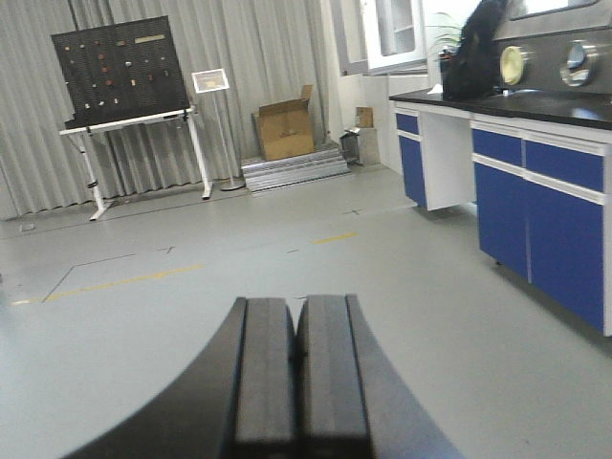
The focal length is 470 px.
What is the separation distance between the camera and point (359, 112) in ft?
15.242

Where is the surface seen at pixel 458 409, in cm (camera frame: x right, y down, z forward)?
(47.3, 58.7, 138.9)

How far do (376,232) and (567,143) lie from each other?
59.07 inches

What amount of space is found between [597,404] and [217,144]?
13.807ft

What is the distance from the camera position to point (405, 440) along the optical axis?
7.5 cm

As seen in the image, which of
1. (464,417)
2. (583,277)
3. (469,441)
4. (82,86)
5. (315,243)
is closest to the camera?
(469,441)

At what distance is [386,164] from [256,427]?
14.786ft

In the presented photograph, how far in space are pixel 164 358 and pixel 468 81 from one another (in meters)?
1.733

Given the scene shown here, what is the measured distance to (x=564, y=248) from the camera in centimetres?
158.2

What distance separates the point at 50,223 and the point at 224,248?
234.2 centimetres

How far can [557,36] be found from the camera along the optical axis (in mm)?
1624

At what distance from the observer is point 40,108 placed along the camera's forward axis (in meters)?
4.742

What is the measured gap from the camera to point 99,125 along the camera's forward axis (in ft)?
13.537

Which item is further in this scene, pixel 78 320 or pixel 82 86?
pixel 82 86

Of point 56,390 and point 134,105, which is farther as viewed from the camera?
point 134,105

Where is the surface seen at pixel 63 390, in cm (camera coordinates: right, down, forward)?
(-87.9, 69.0, 180.3)

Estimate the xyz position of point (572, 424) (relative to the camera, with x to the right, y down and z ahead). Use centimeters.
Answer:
(73.7, 57.6, 127.0)

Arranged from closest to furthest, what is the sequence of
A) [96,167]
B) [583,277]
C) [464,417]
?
1. [464,417]
2. [583,277]
3. [96,167]

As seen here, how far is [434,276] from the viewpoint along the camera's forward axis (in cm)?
220.2

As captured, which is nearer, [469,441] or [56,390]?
[469,441]

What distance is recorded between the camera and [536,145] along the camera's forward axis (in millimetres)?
1602

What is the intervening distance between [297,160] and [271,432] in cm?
449.2

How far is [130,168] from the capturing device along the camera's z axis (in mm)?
4908
